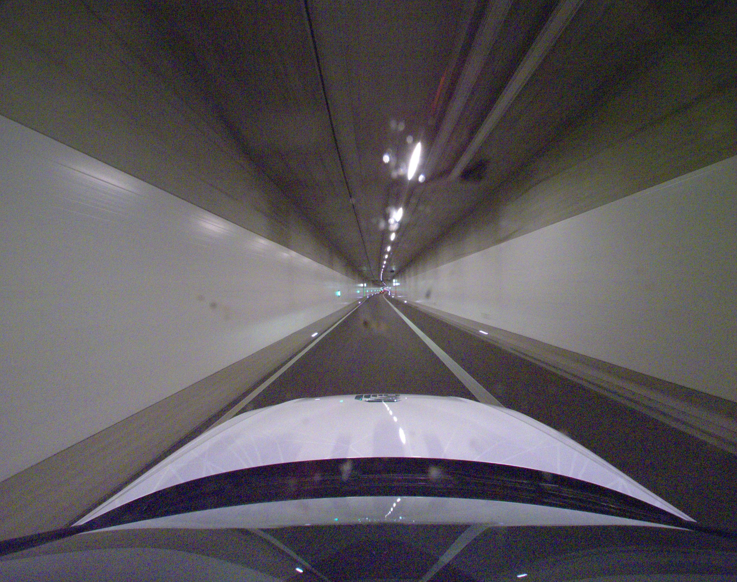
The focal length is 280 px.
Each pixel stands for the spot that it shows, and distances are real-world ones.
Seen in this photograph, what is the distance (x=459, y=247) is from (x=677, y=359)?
10723 mm

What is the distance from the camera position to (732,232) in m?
3.32

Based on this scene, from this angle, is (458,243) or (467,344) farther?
(458,243)

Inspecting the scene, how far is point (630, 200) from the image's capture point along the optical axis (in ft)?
15.3

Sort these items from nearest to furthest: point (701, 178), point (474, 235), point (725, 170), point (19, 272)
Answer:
point (19, 272)
point (725, 170)
point (701, 178)
point (474, 235)

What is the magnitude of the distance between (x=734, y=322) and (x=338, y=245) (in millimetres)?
19328

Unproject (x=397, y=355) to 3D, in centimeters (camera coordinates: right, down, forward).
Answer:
(67, 147, 641)

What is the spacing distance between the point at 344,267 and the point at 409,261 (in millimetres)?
10687

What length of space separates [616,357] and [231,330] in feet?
24.9

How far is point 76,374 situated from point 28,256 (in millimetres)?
1200

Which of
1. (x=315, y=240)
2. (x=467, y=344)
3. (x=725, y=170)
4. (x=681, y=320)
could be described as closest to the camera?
(x=725, y=170)

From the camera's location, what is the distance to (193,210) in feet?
15.7

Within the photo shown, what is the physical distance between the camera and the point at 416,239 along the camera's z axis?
1955 cm

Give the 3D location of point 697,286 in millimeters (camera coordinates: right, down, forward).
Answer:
(4549, -61, 3728)

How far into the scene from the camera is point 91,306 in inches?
121

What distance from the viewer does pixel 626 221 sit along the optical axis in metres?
4.74

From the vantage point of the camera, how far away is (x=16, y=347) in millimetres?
2444

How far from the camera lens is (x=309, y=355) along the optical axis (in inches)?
253

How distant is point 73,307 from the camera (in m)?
2.90

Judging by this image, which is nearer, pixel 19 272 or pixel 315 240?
pixel 19 272

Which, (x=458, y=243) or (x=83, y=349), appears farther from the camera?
(x=458, y=243)

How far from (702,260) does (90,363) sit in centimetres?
764

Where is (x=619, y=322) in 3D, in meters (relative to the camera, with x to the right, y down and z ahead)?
(4.61, 0.56, 5.00)
